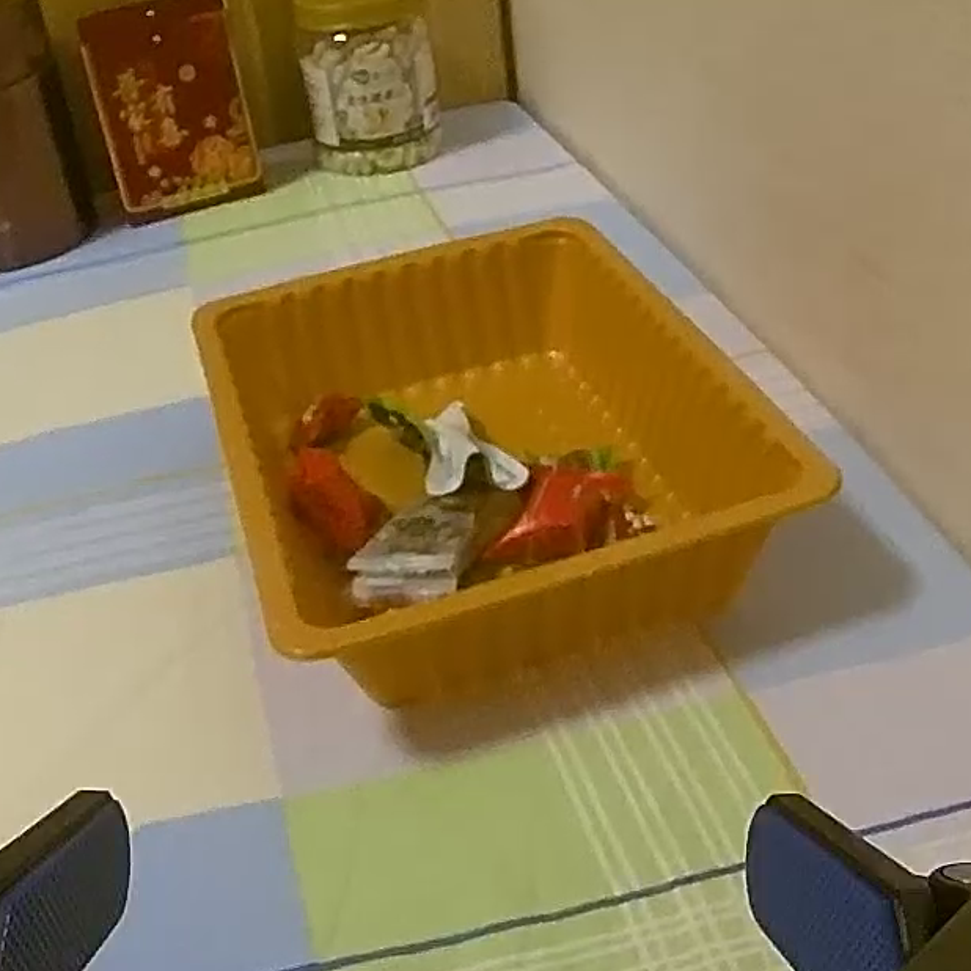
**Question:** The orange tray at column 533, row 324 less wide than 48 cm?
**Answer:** yes

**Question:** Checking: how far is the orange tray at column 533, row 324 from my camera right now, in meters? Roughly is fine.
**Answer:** 0.62 m

